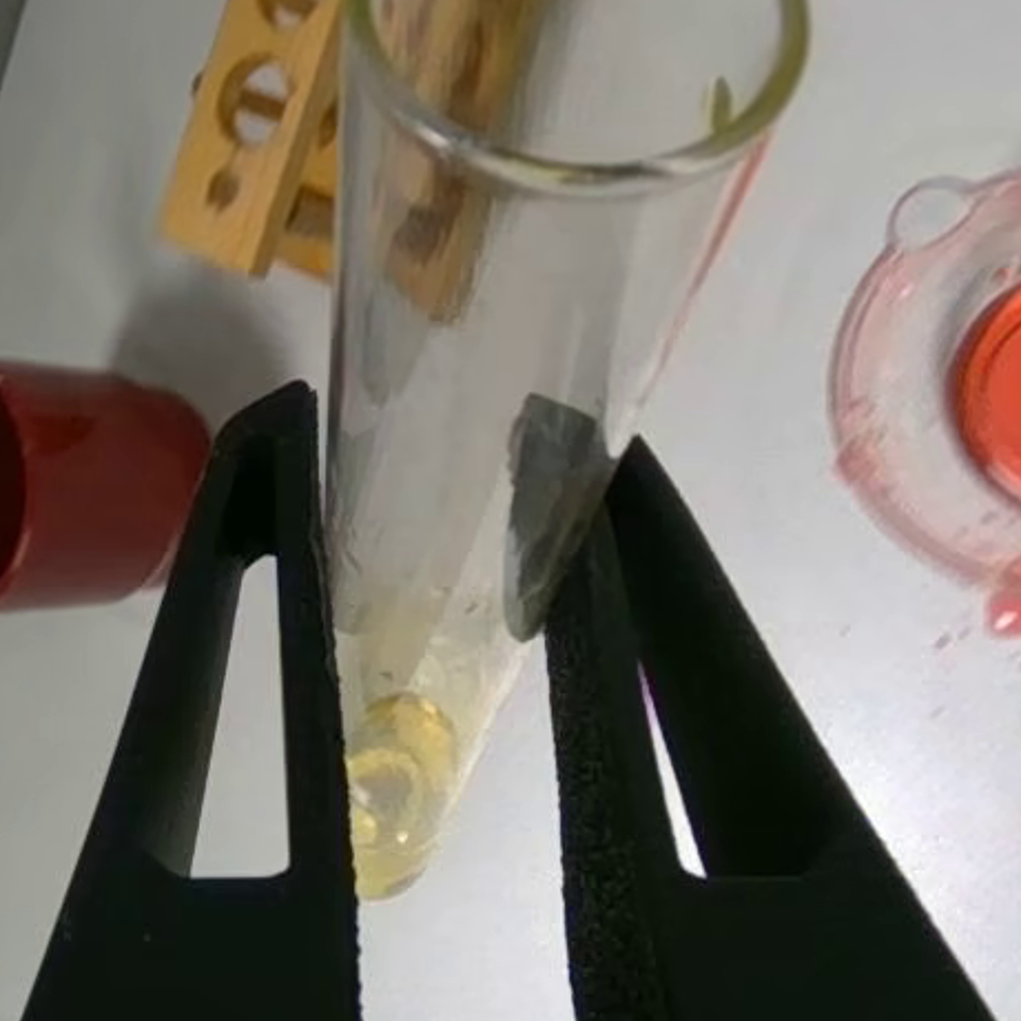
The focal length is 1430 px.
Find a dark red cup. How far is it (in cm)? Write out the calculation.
Position in the image: (38, 461)
Edge pixels: (13, 608), (49, 367)
Apparent size = √((49 - 13)² + (608 - 367)²) = 244 px
Physical size ≈ 7.2 cm
Distance from the camera = focal length × physical size / apparent size = 1430 × 7.2 / 244 = 42.2 cm
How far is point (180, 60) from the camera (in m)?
0.489
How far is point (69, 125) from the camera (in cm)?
52.2
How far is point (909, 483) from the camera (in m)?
0.334
